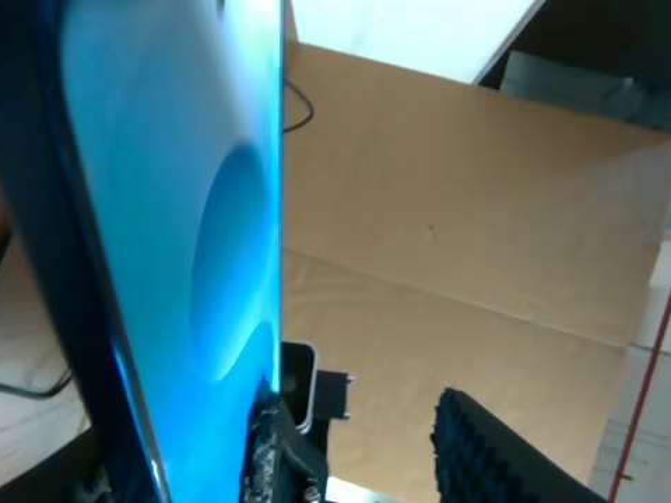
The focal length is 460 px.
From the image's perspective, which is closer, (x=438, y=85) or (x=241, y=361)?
(x=241, y=361)

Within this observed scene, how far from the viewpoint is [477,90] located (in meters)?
0.88

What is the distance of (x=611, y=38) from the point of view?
91.7 centimetres

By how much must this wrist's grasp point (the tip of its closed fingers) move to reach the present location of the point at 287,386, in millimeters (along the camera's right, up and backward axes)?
(-16, -29, -115)

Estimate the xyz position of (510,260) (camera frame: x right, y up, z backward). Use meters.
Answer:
(0.325, -0.017, -0.864)

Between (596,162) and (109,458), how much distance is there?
960mm

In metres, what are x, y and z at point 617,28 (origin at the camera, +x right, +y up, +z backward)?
(0.537, 0.427, -0.892)

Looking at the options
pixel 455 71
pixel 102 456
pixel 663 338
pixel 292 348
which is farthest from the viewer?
pixel 663 338

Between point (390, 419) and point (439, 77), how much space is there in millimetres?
664

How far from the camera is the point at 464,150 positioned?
2.873 feet

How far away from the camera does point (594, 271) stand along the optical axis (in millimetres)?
853

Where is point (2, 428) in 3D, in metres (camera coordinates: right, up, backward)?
(-0.257, -0.136, -0.332)

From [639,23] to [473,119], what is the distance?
0.36 m

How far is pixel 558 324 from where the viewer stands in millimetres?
856

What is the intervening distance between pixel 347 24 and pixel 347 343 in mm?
585

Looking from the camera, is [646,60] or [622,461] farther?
[622,461]

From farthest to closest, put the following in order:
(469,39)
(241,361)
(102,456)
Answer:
(469,39)
(241,361)
(102,456)

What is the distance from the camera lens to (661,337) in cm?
250.0

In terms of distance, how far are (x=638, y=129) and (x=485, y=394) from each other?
0.56 m

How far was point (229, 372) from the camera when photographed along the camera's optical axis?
3.65 inches

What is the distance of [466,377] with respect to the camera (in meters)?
0.86

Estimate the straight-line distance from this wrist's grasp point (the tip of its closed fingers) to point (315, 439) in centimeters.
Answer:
12.6

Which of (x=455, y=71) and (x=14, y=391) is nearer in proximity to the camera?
(x=14, y=391)

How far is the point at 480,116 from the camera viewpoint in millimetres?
875

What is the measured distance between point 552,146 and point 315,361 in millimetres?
803

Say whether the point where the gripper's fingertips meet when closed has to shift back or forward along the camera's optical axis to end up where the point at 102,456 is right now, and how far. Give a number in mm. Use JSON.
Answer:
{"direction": "back", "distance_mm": 33}

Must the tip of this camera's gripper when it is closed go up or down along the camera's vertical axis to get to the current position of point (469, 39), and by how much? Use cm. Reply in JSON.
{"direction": "up", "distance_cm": 38.0}
